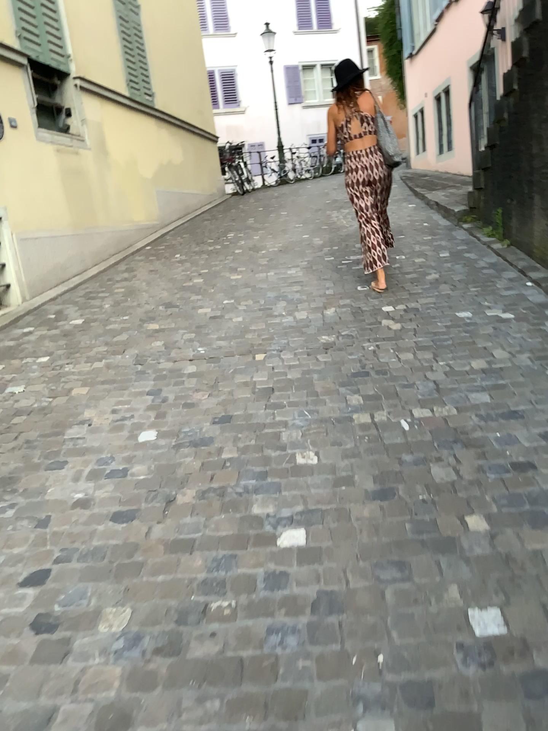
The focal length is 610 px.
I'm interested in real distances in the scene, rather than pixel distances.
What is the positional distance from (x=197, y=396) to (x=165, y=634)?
158 cm

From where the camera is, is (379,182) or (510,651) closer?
(510,651)

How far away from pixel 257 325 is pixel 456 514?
7.72ft

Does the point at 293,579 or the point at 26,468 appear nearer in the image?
the point at 293,579

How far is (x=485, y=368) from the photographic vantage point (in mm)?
3125

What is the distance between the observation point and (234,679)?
5.06 ft

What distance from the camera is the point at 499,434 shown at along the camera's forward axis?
8.28 feet

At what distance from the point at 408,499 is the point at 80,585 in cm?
114

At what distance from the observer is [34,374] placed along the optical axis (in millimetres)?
3723

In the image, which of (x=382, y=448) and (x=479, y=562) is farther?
(x=382, y=448)

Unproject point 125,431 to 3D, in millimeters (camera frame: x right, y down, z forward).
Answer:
(-694, 347, 2877)

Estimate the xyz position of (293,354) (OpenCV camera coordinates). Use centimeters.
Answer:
(13, -2, 361)

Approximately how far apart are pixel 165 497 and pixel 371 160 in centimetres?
318

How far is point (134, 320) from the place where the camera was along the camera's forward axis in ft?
15.1

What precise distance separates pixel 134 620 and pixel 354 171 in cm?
369

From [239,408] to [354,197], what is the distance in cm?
232

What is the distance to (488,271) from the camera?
4867mm

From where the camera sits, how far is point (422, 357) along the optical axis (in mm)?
3355

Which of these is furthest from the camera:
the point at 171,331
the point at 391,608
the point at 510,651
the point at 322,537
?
the point at 171,331

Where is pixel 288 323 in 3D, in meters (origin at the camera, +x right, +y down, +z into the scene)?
(0.11, -0.24, 4.17)

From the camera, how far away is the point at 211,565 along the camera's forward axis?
1.95m

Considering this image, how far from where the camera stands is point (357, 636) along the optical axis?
64.3 inches

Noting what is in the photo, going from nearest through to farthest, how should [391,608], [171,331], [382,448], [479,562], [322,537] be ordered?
1. [391,608]
2. [479,562]
3. [322,537]
4. [382,448]
5. [171,331]
